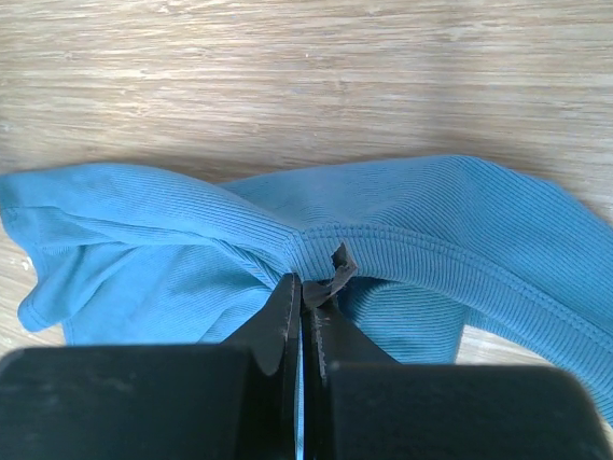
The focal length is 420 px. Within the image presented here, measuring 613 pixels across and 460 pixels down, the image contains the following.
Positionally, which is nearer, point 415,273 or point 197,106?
point 415,273

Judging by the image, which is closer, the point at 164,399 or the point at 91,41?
the point at 164,399

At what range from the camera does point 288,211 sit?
0.21 metres

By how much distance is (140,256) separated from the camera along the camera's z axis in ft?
0.95

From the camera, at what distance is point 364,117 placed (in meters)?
0.20

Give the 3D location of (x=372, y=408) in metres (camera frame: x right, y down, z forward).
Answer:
(0.005, 0.013, 0.031)

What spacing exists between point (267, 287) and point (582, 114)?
169 mm

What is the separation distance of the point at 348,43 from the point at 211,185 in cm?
9.9

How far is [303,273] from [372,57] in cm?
10.9

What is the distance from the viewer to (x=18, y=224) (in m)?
0.33

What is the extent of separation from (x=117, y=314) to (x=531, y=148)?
29.1 centimetres

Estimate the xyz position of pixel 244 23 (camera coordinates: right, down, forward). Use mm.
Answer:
(-32, -107, 218)

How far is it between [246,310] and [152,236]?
7.5cm

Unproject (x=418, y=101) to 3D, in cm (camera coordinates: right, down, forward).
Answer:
(5.1, -5.8, 19.1)

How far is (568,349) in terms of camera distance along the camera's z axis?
17.1cm

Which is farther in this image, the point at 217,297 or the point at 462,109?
the point at 217,297

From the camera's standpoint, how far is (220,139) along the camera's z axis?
0.24 meters

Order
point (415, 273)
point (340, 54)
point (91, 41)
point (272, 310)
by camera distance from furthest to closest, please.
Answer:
point (91, 41) > point (340, 54) > point (415, 273) > point (272, 310)

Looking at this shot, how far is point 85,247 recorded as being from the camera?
312 millimetres

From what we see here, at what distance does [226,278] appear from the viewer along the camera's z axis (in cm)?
25.2

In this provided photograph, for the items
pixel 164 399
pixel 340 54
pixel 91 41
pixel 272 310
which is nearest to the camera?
pixel 164 399

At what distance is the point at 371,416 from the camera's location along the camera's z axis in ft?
0.10
